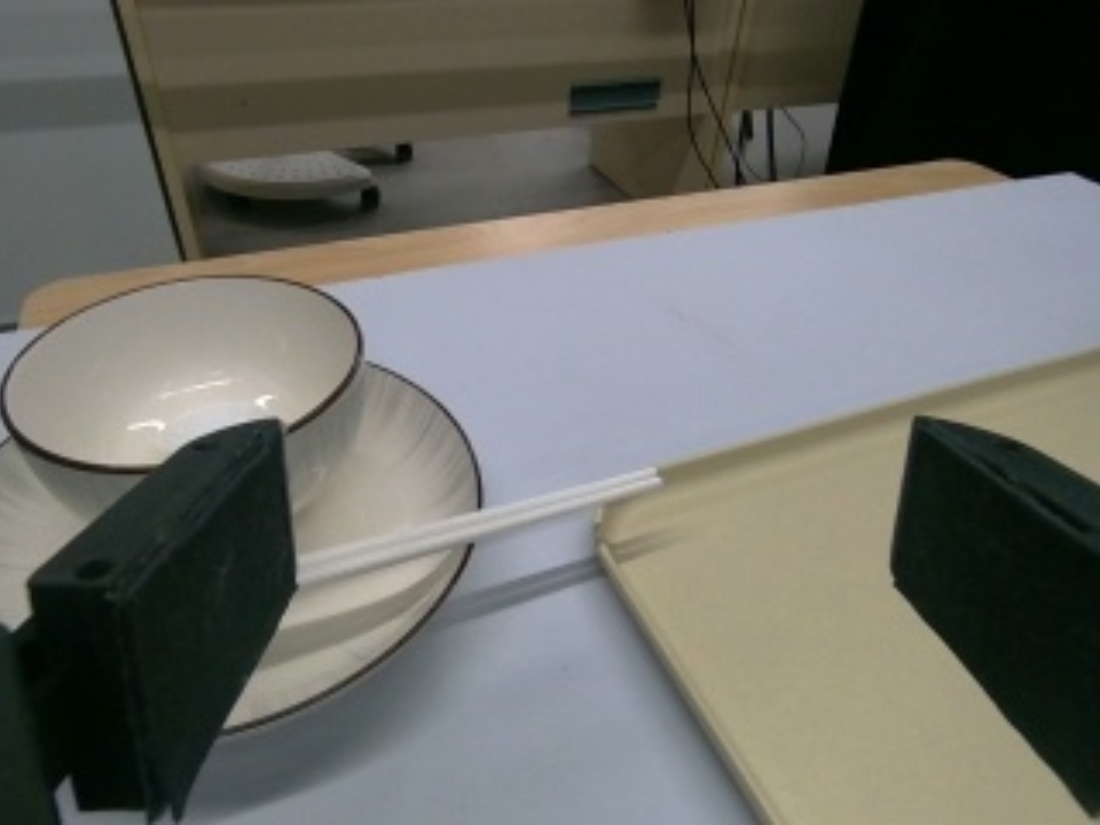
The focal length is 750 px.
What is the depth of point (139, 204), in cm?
127.2
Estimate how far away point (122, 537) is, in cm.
6.7
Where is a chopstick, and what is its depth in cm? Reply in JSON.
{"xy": [355, 558], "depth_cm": 23.3}
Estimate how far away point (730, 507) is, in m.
0.303
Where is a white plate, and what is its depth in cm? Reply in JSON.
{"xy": [407, 479], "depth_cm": 29.6}
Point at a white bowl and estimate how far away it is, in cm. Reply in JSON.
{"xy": [194, 355], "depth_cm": 29.1}
